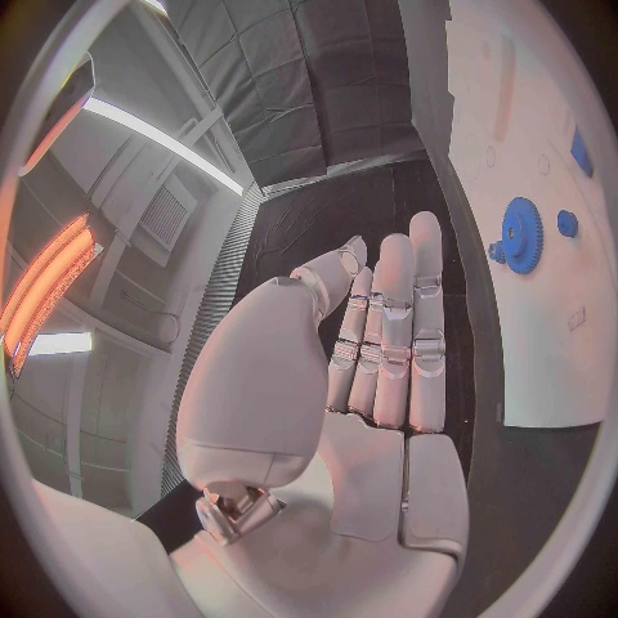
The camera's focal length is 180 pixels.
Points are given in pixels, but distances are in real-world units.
The direct distance between pixel (198, 337) and pixel (171, 197) works out to 1.40 m.
Along the camera's viewing axis, pixel (420, 195) is 0.77 m out.
The offset in depth of pixel (207, 153) relative to pixel (159, 282) is 0.43 m.
The camera's distance to pixel (173, 273) comes out to 1.54 m.
Out of pixel (198, 337) and pixel (331, 116), the one further from the camera is pixel (198, 337).
The camera is separated from pixel (171, 197) by 1.44 m.
A string stretched from pixel (207, 153) to pixel (173, 273) would measure 1.50 m.
